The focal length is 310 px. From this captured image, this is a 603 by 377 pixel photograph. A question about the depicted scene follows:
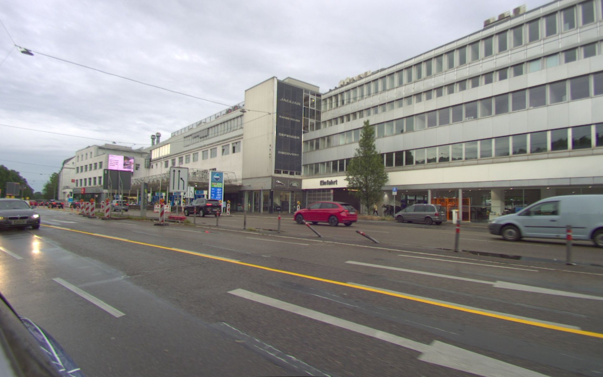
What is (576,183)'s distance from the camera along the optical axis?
2205 centimetres

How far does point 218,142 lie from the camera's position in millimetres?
57343

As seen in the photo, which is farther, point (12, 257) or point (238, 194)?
point (238, 194)

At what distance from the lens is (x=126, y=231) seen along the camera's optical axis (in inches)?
581

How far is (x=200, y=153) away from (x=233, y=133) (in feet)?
43.4

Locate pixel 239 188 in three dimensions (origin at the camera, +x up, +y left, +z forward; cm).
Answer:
(-11, 924, 5027)

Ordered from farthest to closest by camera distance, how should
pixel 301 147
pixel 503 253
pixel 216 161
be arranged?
1. pixel 216 161
2. pixel 301 147
3. pixel 503 253

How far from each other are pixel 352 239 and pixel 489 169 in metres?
20.3

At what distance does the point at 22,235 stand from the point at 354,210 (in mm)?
15344

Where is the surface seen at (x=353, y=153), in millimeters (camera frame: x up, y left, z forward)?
(4070, -7103, 38977)

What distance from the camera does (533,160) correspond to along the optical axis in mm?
24074

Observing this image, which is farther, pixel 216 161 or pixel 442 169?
pixel 216 161

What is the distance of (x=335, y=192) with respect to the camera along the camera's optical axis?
140 ft

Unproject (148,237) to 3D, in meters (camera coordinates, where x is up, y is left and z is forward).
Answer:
(-1.90, 5.82, 12.29)

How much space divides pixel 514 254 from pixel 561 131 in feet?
74.9

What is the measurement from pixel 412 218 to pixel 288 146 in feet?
75.9

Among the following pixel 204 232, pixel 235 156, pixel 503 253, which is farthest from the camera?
pixel 235 156

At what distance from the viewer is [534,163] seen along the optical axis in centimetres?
2401

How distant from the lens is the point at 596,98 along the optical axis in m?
21.4

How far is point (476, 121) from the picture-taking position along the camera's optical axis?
27605 mm

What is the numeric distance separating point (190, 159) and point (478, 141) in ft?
181

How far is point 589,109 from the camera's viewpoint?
71.0 ft

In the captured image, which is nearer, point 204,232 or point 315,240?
point 315,240
